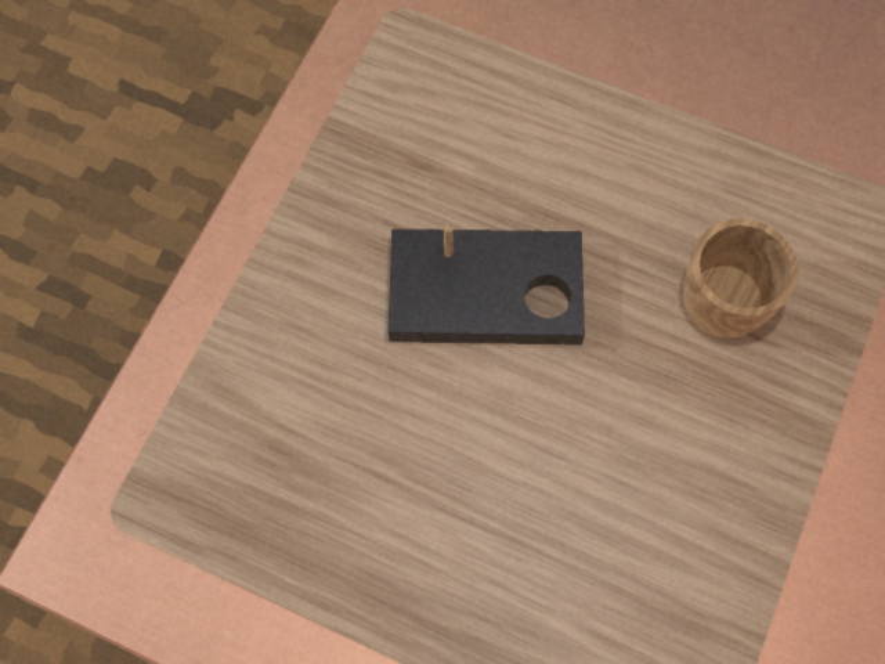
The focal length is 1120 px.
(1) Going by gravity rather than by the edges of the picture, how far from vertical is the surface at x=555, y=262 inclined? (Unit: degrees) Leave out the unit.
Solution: 90
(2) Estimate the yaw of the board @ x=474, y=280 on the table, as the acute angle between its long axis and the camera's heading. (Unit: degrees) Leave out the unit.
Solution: 88
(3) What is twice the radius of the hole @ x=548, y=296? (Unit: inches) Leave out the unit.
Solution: 1
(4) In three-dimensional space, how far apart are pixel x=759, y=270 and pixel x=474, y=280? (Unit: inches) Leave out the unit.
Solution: 7
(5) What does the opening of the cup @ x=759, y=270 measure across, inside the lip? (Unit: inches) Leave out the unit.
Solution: 2
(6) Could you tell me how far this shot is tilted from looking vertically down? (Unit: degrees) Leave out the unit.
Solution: 21
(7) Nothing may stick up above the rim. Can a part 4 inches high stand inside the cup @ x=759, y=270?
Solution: no
